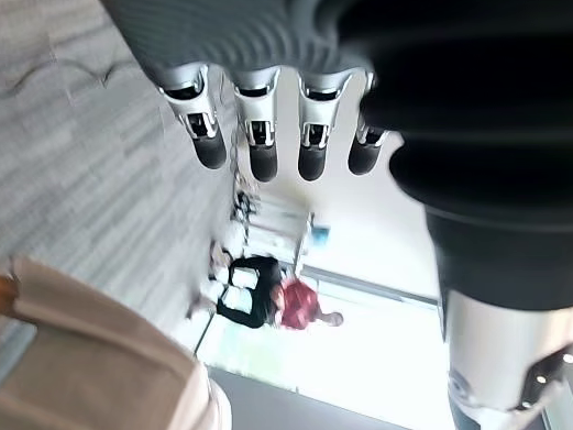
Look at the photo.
What's the distance to the point at (x=114, y=335) from the camera position?
0.675 m, roughly.

Based on this photo, what's the distance between the point at (x=48, y=9) and the point at (x=81, y=199)?
Just about 0.449 m.

Guess how far the point at (x=101, y=385) is from the lens.
Estimated at 0.624 m.

Find how much deeper the point at (x=102, y=254) is than the point at (x=497, y=160) in this image.
It's 1.095 m farther away.

Estimate the camera's range to the point at (x=231, y=304).
Depth: 2.200 m.

Give me the range from the camera to the point at (x=48, y=9).
0.811 m, roughly.

